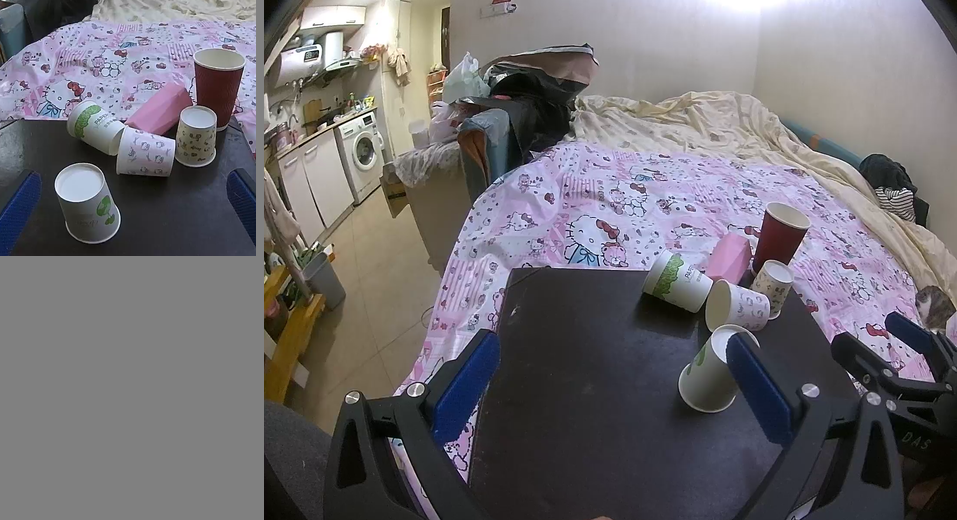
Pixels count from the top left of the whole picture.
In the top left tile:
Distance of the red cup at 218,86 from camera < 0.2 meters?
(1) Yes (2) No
2
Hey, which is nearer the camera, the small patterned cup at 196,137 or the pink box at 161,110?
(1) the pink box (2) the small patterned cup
2
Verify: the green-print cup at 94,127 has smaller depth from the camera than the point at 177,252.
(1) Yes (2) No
2
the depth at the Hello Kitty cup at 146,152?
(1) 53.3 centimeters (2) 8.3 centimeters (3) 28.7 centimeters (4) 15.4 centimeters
3
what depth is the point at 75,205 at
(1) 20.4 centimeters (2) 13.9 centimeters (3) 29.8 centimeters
1
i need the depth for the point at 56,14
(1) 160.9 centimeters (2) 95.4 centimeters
2
